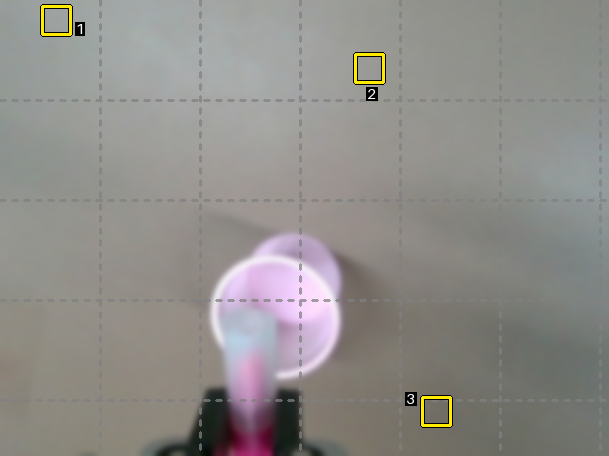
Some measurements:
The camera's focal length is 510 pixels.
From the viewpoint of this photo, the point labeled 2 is 15.5 inches away.
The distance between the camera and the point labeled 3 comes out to 17.3 inches.
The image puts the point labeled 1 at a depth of 16.4 inches.
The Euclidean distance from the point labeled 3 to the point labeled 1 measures 18.3 inches.
